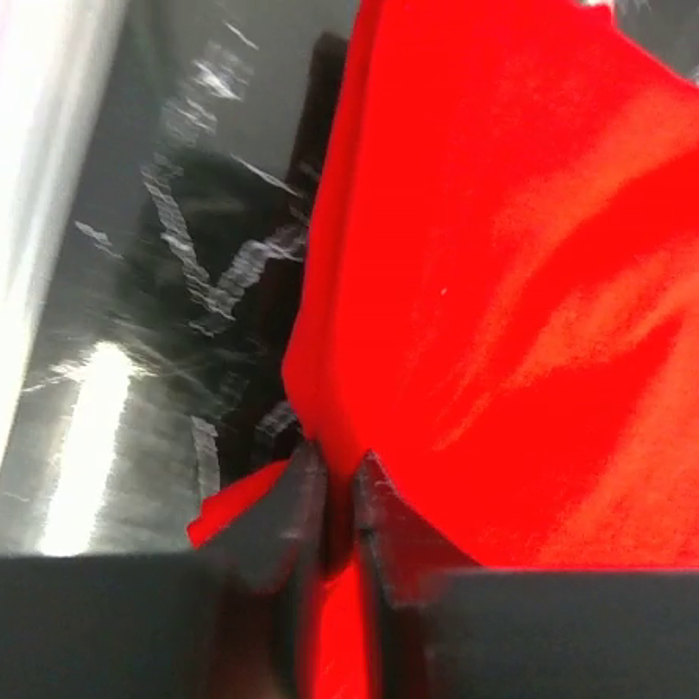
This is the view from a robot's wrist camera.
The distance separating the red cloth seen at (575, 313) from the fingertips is 3 inches.
